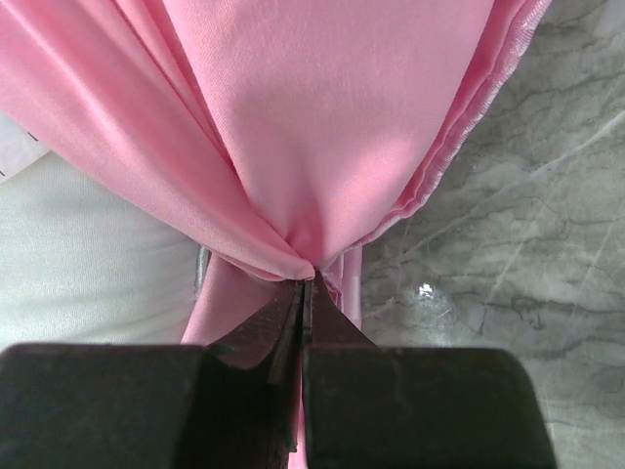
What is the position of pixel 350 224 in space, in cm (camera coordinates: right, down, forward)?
(1.1, -0.3, 14.1)

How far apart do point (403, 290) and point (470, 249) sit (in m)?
0.035

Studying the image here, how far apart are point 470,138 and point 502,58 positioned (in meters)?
0.028

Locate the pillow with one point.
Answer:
(89, 265)

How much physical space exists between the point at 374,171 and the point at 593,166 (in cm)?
6.9

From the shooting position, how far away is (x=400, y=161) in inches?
5.25

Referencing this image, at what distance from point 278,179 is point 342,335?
0.227 feet

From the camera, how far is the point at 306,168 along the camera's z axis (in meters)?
0.136

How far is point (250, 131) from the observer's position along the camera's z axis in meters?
0.127

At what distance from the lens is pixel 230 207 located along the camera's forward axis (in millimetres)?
139

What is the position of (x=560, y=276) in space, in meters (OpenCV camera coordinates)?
(0.081, 0.015, 0.129)

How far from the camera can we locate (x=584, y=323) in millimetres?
126

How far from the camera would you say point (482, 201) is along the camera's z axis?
142mm

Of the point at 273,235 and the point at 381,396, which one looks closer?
the point at 381,396

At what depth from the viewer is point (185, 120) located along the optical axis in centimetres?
13.6

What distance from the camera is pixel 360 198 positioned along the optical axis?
13.8 cm

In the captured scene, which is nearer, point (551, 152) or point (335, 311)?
point (335, 311)

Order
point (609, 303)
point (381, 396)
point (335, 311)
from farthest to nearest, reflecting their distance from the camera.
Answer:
point (609, 303) > point (335, 311) > point (381, 396)
